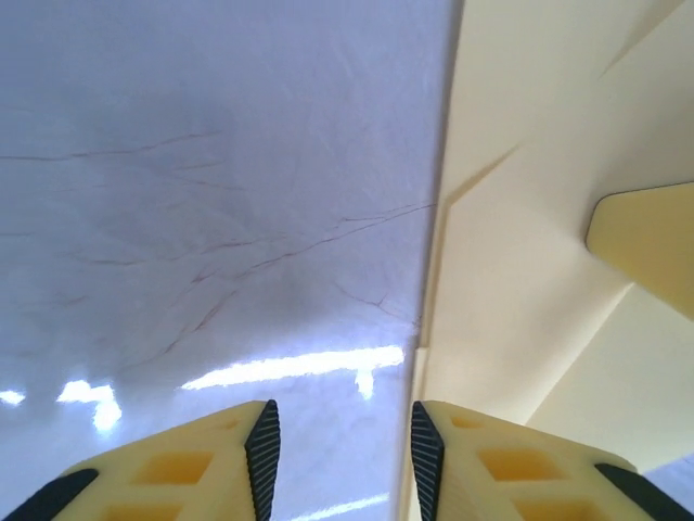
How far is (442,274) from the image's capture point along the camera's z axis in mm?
128

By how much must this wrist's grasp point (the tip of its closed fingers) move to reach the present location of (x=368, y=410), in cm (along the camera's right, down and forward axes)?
(0.8, 1.0, 3.7)

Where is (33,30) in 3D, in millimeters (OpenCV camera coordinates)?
(-58, -44, 80)

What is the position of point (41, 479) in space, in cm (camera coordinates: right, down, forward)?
(-7.1, 5.1, 9.9)

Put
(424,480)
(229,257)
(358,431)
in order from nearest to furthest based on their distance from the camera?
1. (424,480)
2. (229,257)
3. (358,431)

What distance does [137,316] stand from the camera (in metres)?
0.099

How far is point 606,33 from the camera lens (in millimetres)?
128

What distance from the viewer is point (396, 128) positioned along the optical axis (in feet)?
0.365

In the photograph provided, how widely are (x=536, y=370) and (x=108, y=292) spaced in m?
0.139

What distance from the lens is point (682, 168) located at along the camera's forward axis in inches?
6.08

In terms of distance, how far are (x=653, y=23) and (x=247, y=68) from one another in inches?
5.10

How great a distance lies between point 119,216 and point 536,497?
0.093m

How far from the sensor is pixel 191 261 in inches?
3.95

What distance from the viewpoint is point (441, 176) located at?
0.120 m

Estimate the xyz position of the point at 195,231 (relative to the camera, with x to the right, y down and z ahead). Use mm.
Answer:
(-34, -7, 99)

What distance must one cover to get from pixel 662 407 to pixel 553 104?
0.494 feet

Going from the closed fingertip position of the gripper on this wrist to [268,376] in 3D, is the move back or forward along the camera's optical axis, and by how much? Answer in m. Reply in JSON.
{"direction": "forward", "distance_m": 0.022}

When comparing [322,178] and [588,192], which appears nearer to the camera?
[322,178]

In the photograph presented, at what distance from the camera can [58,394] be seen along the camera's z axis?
96 mm

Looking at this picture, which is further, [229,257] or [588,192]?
[588,192]

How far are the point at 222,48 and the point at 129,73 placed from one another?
20 millimetres

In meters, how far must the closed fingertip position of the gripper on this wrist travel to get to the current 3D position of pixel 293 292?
0.036

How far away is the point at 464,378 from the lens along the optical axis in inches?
5.54

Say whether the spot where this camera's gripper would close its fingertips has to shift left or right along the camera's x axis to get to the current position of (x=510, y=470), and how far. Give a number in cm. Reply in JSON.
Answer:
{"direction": "right", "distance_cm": 2.7}

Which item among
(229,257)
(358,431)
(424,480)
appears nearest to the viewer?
(424,480)

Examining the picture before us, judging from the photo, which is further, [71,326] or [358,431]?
[358,431]
